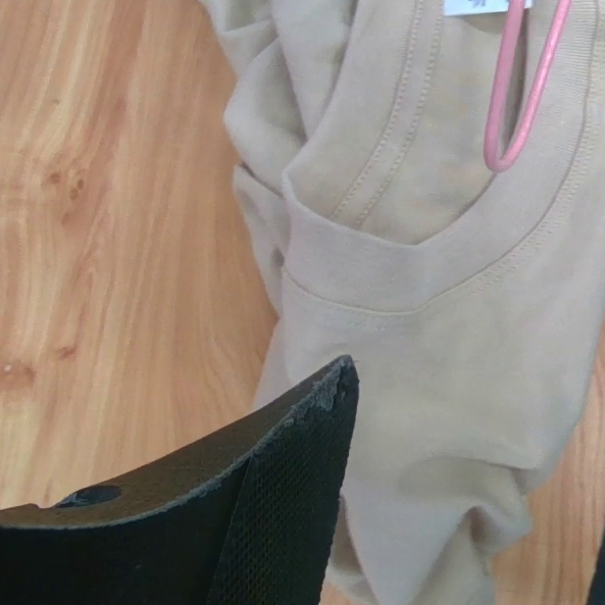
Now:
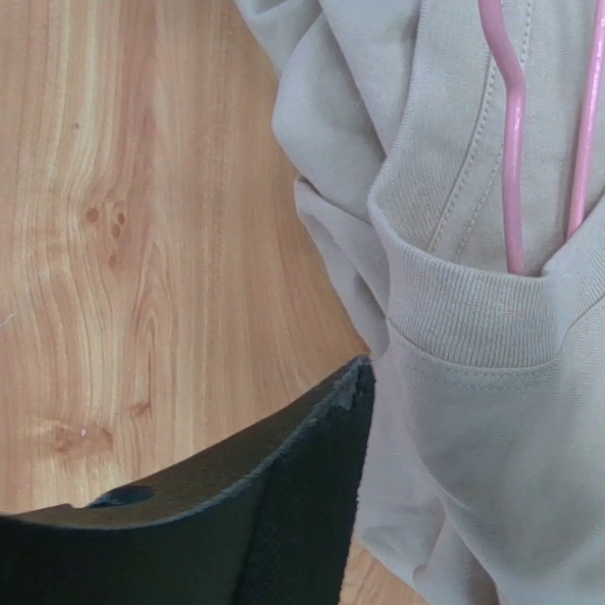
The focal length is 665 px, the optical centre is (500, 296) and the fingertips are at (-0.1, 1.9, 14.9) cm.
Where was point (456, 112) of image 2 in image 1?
[367, 120]
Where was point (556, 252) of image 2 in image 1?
[434, 235]
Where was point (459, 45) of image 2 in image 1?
[376, 69]
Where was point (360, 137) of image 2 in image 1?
[292, 135]
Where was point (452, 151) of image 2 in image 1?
[360, 149]
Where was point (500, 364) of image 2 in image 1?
[370, 308]
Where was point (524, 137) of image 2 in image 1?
[421, 146]
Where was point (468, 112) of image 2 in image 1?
[378, 121]
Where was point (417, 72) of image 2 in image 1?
[340, 85]
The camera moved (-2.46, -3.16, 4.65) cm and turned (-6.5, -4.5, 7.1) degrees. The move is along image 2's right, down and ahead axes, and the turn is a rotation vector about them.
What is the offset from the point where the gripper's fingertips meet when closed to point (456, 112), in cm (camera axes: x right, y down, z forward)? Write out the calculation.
In image 1: (367, 120)
Lens distortion: small
Corrected for the turn = (367, 120) rotated by (6.5, 4.5, -7.1) degrees = (391, 55)
Shift in x = 391 - 456 = -65 px
Pixels from centre = 391 - 500 = -109 px
Depth = (focal length × move right - pixels from centre × move ahead) / shift = (665 × (-2.46) - (-109) × 4.65) / (-65) = (-1635.9 - (-506.85)) / (-65) = -1129.05 / (-65) = 17.4 cm
Right of the camera = (x - centre x) × depth / focal length = (456 - 500) × 17.4 / 665 = -1.2 cm
Down from the camera = (y - centre y) × depth / focal length = (112 - 296) × 17.4 / 665 = -4.8 cm
From the fingertips = (right, down, depth) - fingertips = (-1.2, -4.8, 17.4) - (-0.1, 1.9, 14.9) = (-1.1, -6.7, 2.5) cm
Between the fingers? no
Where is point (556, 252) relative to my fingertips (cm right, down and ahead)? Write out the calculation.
In image 1: (434, 235)
Lens distortion: small
Corrected for the turn = (434, 235) rotated by (6.5, 4.5, -7.1) degrees = (474, 164)
Shift in y = 164 - 252 = -88 px
Pixels from centre = 164 - 296 = -132 px
Depth = (focal length × move down - pixels from centre × move ahead) / shift = (665 × (-3.16) - (-132) × 4.65) / (-88) = (-2101.4 - (-613.8)) / (-88) = -1487.6 / (-88) = 16.9 cm
Right of the camera = (x - centre x) × depth / focal length = (556 - 500) × 16.9 / 665 = 1.4 cm
Down from the camera = (y - centre y) × depth / focal length = (252 - 296) × 16.9 / 665 = -1.1 cm
From the fingertips = (right, down, depth) - fingertips = (1.4, -1.1, 16.9) - (-0.1, 1.9, 14.9) = (1.5, -3.0, 2.0) cm
Between the fingers? no
